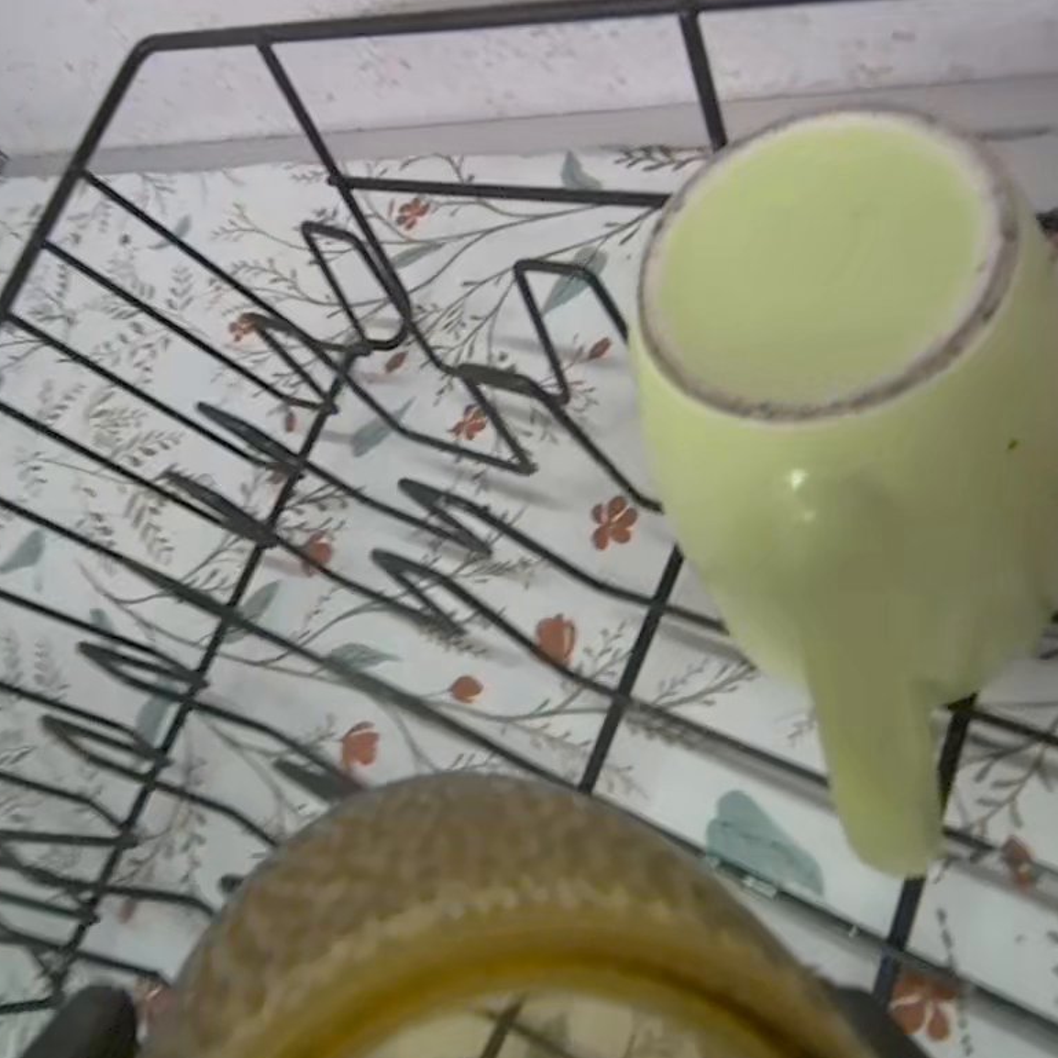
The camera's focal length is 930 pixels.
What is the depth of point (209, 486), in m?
0.391
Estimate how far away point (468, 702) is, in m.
0.293
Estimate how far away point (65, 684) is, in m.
0.387
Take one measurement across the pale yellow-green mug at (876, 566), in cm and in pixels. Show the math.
Real span ≈ 12.7 cm
Endpoints: (830, 113), (909, 880)
Apparent span = √((909 − 830)² + (880 − 113)²) = 771 px
